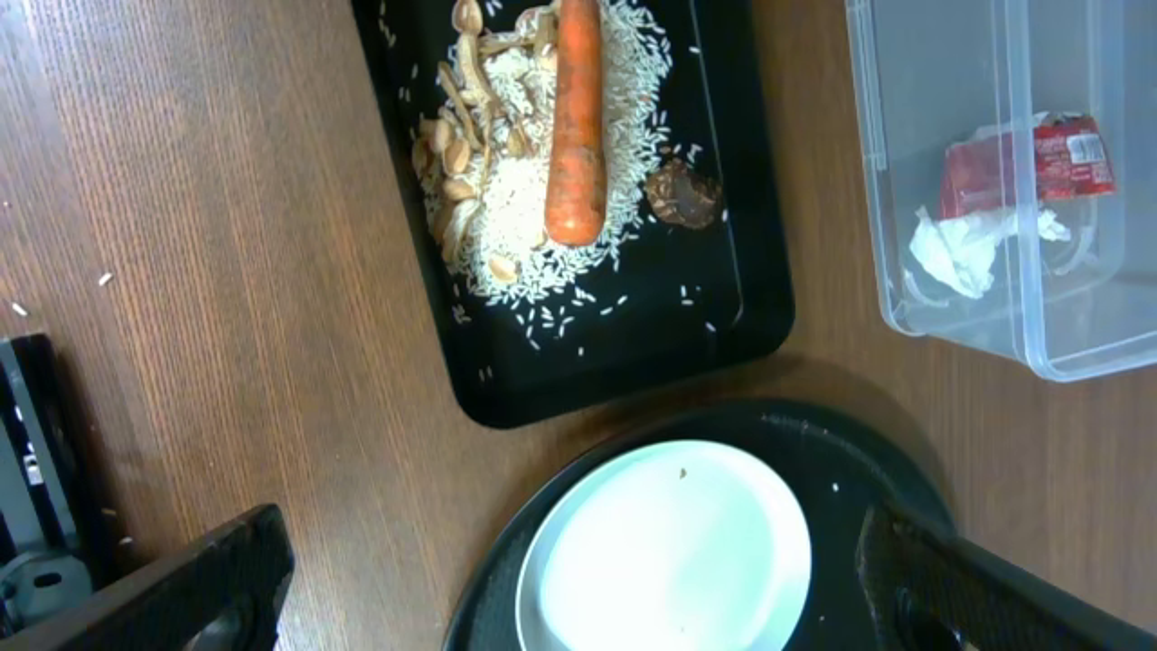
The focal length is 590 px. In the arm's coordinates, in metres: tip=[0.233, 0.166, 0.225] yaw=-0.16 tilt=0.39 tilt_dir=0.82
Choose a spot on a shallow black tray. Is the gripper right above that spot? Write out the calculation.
Shallow black tray: at (597, 362)
Where the gripper would land: (481, 334)
Gap right in the picture ≈ 0.065 m
Gap up in the picture ≈ -0.018 m
Picture right, in the arm's axes = (cos(yaw), sin(yaw)) = (cos(-0.16), sin(-0.16)) = (0.987, -0.159)
Picture up, in the arm's axes = (-sin(yaw), cos(yaw)) = (0.159, 0.987)
Move = gap right × picture right + gap up × picture up = 0.065 × (0.987, -0.159) + (-0.018) × (0.159, 0.987) = (0.061, -0.028) m
Target = tip + move = (0.233, 0.166) + (0.061, -0.028) = (0.294, 0.138) m
Distance to move = √(0.061² + (-0.028)²) = 0.067 m
Lined up (within 0.02 m)? 0.067 ≥ 0.02, so no
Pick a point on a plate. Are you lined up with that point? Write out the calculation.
Plate: at (669, 554)
Where the gripper would land: (481, 334)
Gap right in the picture ≈ 0.113 m
Gap up in the picture ≈ -0.142 m
Picture right, in the arm's axes = (cos(yaw), sin(yaw)) = (cos(-0.16), sin(-0.16)) = (0.987, -0.159)
Picture up, in the arm's axes = (-sin(yaw), cos(yaw)) = (0.159, 0.987)
Move = gap right × picture right + gap up × picture up = 0.113 × (0.987, -0.159) + (-0.142) × (0.159, 0.987) = (0.089, -0.158) m
Target = tip + move = (0.233, 0.166) + (0.089, -0.158) = (0.322, 0.008) m
Distance to move = √(0.089² + (-0.158)²) = 0.181 m
Lined up (within 0.02 m)? 0.181 ≥ 0.02, so no
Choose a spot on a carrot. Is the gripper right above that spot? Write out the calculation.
Carrot: at (577, 125)
Where the gripper would land: (481, 334)
Gap right in the picture ≈ 0.043 m
Gap up in the picture ≈ 0.104 m
Picture right, in the arm's axes = (cos(yaw), sin(yaw)) = (cos(-0.16), sin(-0.16)) = (0.987, -0.159)
Picture up, in the arm's axes = (-sin(yaw), cos(yaw)) = (0.159, 0.987)
Move = gap right × picture right + gap up × picture up = 0.043 × (0.987, -0.159) + 0.104 × (0.159, 0.987) = (0.059, 0.096) m
Target = tip + move = (0.233, 0.166) + (0.059, 0.096) = (0.292, 0.262) m
Distance to move = √(0.059² + 0.096²) = 0.113 m
Lined up (within 0.02 m)? 0.113 ≥ 0.02, so no
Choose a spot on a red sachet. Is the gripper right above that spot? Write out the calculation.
Red sachet: at (1074, 161)
Where the gripper would land: (481, 334)
Gap right in the picture ≈ 0.358 m
Gap up in the picture ≈ 0.102 m
Picture right, in the arm's axes = (cos(yaw), sin(yaw)) = (cos(-0.16), sin(-0.16)) = (0.987, -0.159)
Picture up, in the arm's axes = (-sin(yaw), cos(yaw)) = (0.159, 0.987)
Move = gap right × picture right + gap up × picture up = 0.358 × (0.987, -0.159) + 0.102 × (0.159, 0.987) = (0.370, 0.044) m
Target = tip + move = (0.233, 0.166) + (0.370, 0.044) = (0.603, 0.210) m
Distance to move = √(0.370² + 0.044²) = 0.373 m
Lined up (within 0.02 m)? 0.373 ≥ 0.02, so no
